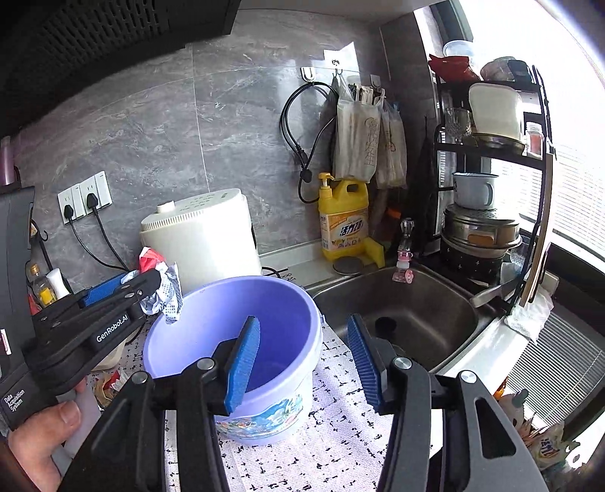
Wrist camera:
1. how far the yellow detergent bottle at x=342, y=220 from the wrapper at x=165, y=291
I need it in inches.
19.5
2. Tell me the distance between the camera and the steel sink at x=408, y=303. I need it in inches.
23.3
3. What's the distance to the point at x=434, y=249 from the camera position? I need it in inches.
24.0
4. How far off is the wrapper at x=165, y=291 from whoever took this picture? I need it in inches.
7.3
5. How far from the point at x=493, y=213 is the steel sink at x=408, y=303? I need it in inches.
13.2
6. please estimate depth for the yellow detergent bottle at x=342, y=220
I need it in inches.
23.7
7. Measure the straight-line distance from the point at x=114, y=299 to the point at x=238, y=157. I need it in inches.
19.8
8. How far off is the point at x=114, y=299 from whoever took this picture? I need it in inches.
3.9
